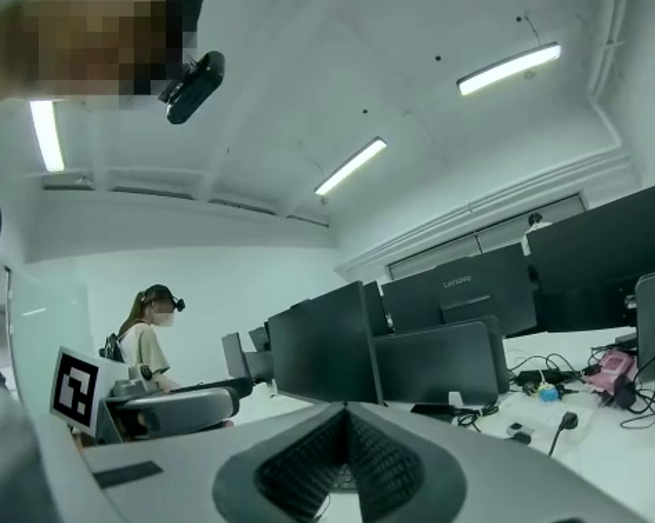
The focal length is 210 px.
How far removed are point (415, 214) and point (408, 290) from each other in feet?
9.84

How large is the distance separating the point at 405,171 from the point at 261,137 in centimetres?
235.6

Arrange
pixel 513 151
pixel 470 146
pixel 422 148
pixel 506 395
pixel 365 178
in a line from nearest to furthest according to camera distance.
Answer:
pixel 506 395 → pixel 513 151 → pixel 470 146 → pixel 422 148 → pixel 365 178

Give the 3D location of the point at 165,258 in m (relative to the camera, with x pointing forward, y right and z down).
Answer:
(2.396, -2.093, -0.100)

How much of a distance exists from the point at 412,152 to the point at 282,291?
3104 millimetres

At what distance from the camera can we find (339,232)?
4.53 meters

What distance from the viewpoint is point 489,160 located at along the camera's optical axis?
7.987 ft

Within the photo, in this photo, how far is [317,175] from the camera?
3.46 m

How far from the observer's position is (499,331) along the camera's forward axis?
0.42 metres

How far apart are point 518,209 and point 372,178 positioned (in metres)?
2.46

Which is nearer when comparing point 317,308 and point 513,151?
point 317,308

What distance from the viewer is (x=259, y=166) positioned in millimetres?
3013

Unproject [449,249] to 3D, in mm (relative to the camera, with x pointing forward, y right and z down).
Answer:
(3296, 2111, -270)

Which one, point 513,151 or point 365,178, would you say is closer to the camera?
point 513,151

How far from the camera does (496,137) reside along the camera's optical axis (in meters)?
2.33

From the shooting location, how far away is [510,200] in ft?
7.37

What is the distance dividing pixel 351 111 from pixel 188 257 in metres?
2.81

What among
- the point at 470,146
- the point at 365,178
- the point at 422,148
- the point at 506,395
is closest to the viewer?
the point at 506,395

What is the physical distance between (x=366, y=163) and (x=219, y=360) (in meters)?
3.60

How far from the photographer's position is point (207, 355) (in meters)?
2.16

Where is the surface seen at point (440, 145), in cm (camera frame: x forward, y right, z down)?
(295.2, 174.8, -193.8)

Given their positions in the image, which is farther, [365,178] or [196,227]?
[365,178]

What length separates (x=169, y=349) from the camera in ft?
6.36
